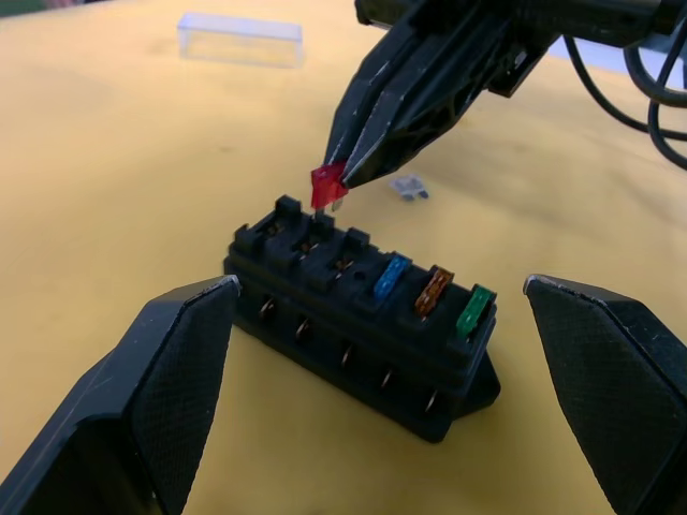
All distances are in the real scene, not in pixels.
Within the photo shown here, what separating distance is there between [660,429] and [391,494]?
8.6 cm

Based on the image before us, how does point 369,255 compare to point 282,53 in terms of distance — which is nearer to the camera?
point 369,255

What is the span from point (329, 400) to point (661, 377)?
10.6 cm

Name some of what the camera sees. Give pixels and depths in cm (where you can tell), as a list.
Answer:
- red fuse (327,185): 13.5 cm
- clear cover (239,39)
- grey fuse (408,190): 24.3 cm
- black fuse box (359,326): 13.4 cm

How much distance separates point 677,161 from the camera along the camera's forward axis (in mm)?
293

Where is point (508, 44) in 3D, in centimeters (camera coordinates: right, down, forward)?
(5.4, -6.7, 13.6)

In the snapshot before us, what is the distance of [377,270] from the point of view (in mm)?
144

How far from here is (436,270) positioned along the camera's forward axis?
0.459 feet

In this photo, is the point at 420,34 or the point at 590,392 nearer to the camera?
the point at 590,392

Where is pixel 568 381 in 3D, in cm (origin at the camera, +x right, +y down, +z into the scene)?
(4.6, 2.6, 8.6)

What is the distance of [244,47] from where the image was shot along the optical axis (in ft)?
1.140

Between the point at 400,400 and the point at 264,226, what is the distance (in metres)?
0.076

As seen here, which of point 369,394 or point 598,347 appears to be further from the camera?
point 369,394

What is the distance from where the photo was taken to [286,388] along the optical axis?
15.0cm

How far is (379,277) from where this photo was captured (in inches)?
5.51

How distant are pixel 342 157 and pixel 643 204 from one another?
23.0 cm

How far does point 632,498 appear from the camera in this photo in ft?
0.216

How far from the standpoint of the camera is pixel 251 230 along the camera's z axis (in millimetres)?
150
